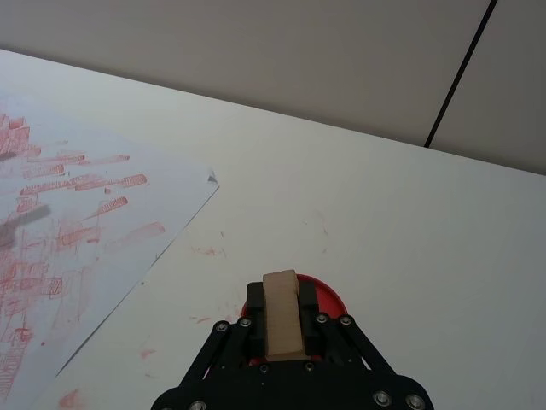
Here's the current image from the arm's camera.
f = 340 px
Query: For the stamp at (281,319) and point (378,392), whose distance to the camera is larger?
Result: the stamp at (281,319)
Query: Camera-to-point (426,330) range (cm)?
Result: 20.7 centimeters
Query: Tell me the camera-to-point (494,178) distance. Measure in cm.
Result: 28.2 centimeters
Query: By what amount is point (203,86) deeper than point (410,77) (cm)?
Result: 10.1 centimeters
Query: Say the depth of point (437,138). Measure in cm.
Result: 31.9 centimeters
